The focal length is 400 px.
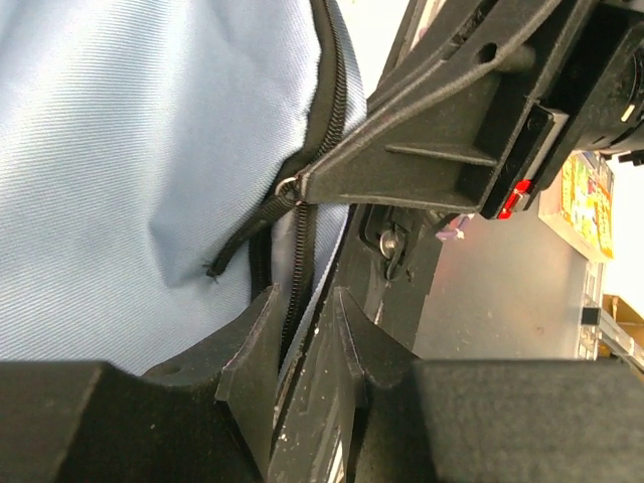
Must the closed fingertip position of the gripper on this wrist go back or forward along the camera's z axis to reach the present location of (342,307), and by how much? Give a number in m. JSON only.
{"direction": "back", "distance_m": 0.029}

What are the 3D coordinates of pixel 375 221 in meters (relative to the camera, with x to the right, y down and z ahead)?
(0.049, -0.024, 0.385)

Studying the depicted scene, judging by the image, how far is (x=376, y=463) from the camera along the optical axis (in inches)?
2.14

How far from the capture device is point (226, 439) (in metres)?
0.065

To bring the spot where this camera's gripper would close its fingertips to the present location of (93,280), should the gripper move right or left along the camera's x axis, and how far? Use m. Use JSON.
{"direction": "left", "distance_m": 0.079}

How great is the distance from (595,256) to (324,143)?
2.309ft

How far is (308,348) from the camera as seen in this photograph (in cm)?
33.9

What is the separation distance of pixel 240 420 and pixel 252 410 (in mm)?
12

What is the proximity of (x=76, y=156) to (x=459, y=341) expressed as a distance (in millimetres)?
427

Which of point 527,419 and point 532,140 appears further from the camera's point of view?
point 532,140

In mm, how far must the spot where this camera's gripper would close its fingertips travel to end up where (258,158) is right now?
56

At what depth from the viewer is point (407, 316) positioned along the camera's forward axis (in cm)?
40.8

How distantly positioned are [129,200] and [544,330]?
23.98 inches

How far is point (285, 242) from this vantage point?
0.534 ft

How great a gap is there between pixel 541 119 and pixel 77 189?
174 millimetres

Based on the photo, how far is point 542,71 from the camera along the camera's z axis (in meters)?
0.141

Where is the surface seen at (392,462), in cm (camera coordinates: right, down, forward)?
(0.8, 2.4, 4.4)

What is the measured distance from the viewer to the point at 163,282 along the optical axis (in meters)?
0.161

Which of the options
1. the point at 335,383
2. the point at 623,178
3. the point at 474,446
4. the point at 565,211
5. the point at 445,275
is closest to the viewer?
the point at 474,446

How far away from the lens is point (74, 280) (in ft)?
0.461

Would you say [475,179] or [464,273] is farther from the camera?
[464,273]

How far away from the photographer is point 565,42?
13.8 cm

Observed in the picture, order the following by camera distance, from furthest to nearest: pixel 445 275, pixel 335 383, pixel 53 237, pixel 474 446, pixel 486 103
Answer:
pixel 445 275 → pixel 335 383 → pixel 486 103 → pixel 53 237 → pixel 474 446

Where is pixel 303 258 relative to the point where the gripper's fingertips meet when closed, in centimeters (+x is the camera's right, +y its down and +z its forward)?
(-0.3, -1.4, 1.9)

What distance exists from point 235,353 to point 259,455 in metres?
0.029

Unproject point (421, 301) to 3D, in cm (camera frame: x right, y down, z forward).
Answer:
(10.3, 5.9, 42.3)

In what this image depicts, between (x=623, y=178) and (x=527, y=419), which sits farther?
(x=623, y=178)
